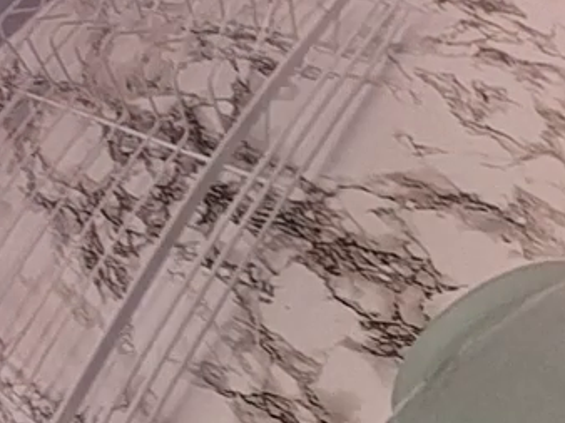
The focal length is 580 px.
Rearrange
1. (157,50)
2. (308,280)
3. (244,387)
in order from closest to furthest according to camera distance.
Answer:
(244,387)
(308,280)
(157,50)

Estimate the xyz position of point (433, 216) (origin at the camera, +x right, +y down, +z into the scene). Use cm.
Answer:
(8.8, 0.2, 32.7)

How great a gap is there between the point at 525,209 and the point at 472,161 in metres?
0.046

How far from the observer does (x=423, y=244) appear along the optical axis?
0.320 meters

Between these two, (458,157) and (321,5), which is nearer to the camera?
(458,157)

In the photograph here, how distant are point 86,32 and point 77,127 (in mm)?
125

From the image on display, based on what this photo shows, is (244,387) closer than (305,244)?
Yes

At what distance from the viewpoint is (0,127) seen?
47.5 cm

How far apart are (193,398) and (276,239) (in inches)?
4.15

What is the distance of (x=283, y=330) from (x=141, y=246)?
4.53 inches

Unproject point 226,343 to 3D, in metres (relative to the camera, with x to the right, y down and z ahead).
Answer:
(-0.032, 0.074, 0.320)

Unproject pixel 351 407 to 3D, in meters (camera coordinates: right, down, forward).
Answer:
(0.035, 0.101, 0.284)

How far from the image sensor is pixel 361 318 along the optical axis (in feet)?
1.007

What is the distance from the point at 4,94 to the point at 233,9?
23.2 cm

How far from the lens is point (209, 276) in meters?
0.342

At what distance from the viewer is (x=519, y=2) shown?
1.309 ft

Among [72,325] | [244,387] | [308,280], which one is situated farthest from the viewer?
[72,325]

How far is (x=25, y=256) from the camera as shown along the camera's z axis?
391 millimetres

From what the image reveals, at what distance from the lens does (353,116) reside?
1.243 feet

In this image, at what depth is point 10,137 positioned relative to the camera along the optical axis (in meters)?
0.464

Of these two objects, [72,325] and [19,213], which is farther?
[19,213]

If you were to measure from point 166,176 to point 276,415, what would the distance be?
182mm

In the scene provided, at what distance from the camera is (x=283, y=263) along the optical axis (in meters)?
0.336
